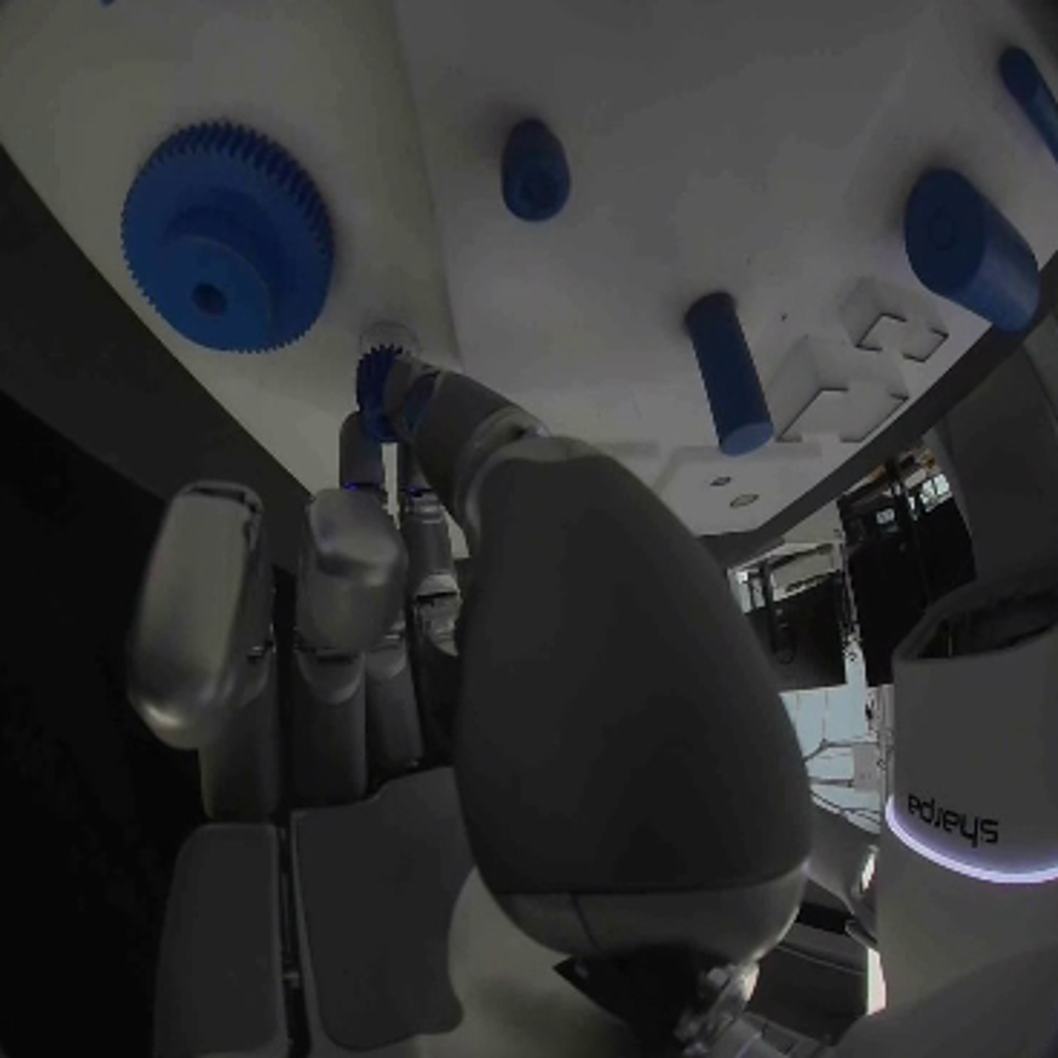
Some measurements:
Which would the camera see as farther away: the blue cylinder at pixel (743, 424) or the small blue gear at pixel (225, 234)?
blue cylinder
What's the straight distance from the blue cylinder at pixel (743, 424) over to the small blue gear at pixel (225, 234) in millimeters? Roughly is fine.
135
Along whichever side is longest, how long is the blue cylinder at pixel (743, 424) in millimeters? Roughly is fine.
39
